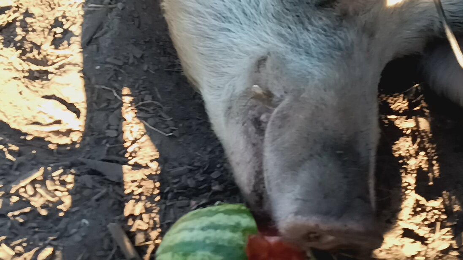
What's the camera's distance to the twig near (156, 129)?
1.10 m.
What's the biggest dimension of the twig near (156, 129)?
0.05 m.
